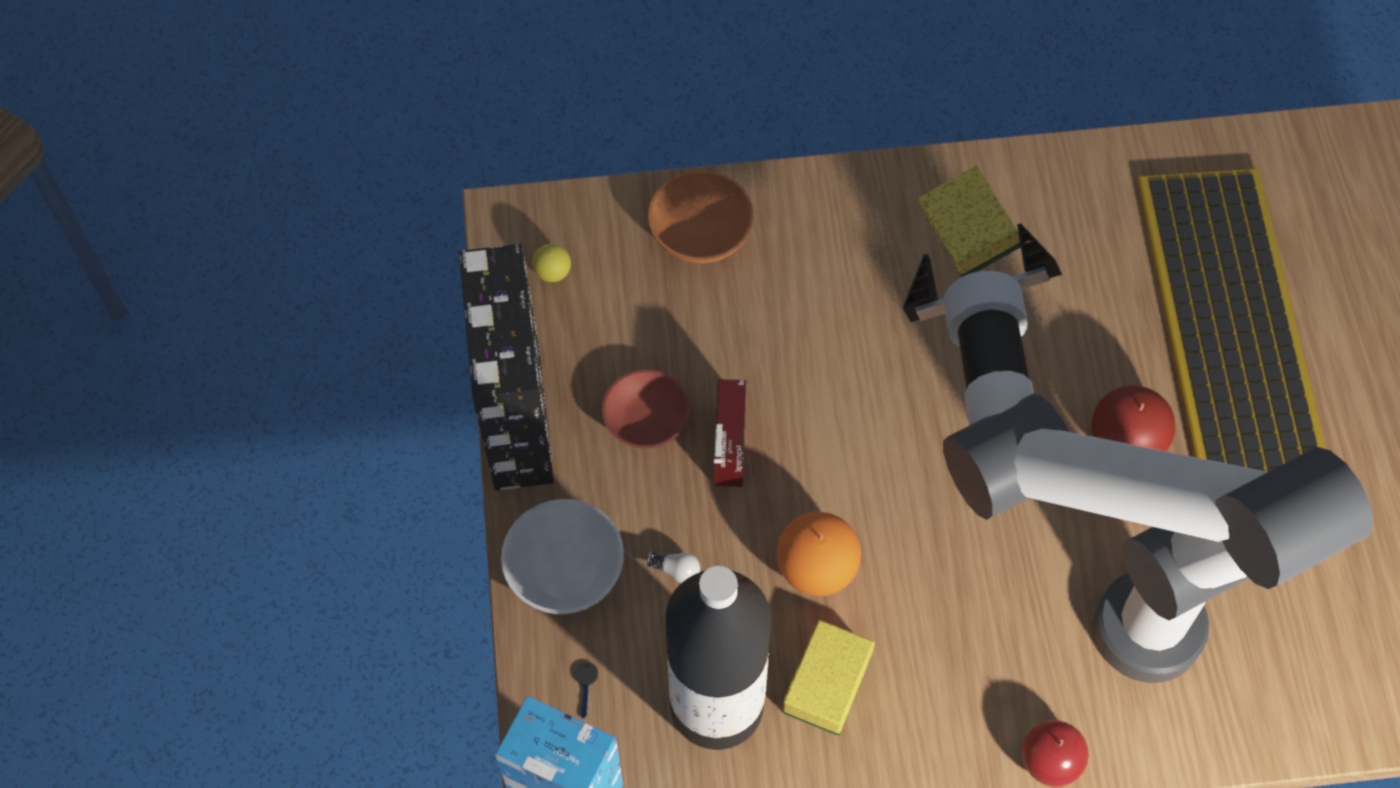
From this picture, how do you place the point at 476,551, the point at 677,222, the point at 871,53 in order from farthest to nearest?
the point at 871,53, the point at 476,551, the point at 677,222

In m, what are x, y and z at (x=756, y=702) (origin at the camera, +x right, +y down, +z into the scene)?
(0.050, 0.275, 1.734)

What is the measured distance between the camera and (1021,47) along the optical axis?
3.254 meters

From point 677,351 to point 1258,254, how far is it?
614 millimetres

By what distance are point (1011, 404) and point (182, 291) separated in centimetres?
176.3

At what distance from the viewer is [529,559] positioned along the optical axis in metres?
1.884

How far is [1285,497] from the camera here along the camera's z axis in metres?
1.448

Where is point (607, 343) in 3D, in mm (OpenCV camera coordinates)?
(-95, -52, 2000)

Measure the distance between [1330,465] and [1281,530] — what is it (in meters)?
0.069

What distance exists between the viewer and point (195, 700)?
2748 mm

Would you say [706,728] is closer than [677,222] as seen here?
Yes

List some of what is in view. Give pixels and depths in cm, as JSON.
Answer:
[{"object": "bowl", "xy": [646, 409], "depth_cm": 196.1}, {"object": "key", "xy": [585, 681], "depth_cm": 183.3}]

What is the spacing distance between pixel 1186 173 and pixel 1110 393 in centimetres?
31.1

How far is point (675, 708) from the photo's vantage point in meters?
1.765

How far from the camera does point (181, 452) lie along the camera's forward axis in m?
2.923

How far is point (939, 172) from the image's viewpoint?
209.2 cm

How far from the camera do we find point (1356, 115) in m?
2.124
